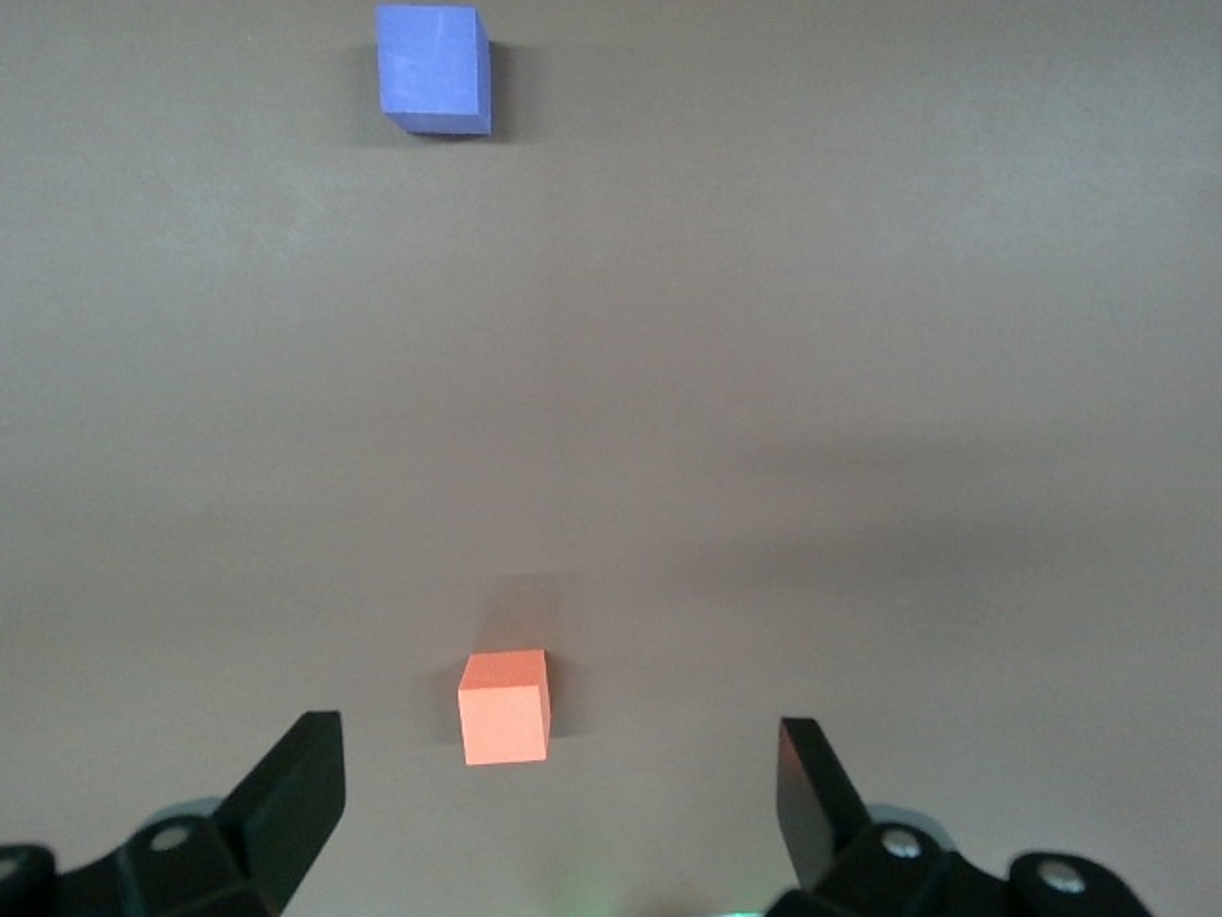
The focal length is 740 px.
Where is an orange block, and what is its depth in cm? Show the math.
Location: (503, 688)
Edge pixels: (500, 652), (508, 760)
Size in the image = √((508 - 500)² + (760 - 652)²) = 108 px
Physical size ≈ 8.1 cm
Depth = focal length × physical size / size in the image = 740 × 8.1 / 108 = 55.5 cm
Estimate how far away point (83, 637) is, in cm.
57.8
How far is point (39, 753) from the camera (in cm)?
59.7
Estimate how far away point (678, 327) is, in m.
0.543
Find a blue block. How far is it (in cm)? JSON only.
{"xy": [434, 62], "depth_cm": 43.9}
